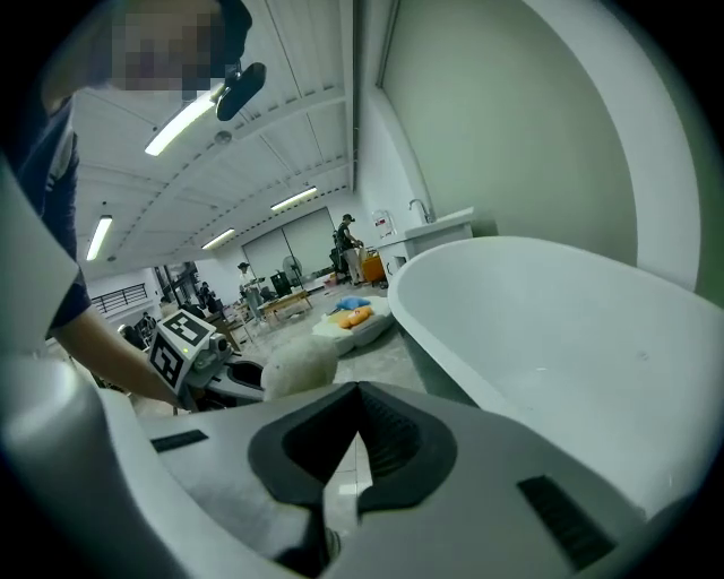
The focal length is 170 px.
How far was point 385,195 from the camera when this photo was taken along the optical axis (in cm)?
235.4

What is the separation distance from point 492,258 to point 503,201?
0.454m

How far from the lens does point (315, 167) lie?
315.0 cm

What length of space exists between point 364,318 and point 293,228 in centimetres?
424.2

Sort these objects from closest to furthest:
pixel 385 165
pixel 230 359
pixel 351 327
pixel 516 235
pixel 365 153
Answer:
pixel 230 359, pixel 516 235, pixel 351 327, pixel 385 165, pixel 365 153

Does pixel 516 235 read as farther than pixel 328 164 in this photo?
No

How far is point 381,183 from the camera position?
7.459 feet

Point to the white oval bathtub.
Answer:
[543, 340]

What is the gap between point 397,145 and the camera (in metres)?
1.376

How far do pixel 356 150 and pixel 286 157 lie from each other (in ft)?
4.464

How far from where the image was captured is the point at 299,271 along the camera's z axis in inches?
189.29

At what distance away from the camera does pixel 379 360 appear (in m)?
1.204

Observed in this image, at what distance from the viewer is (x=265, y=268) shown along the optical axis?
467.3cm

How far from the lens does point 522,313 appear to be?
520mm

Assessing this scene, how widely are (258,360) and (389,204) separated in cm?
256.7

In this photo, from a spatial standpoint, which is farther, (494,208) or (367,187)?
(367,187)

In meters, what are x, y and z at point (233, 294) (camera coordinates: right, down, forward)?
(-4.160, 0.032, 4.720)

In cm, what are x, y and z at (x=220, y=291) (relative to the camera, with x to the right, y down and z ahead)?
(-474.3, -8.0, 469.3)
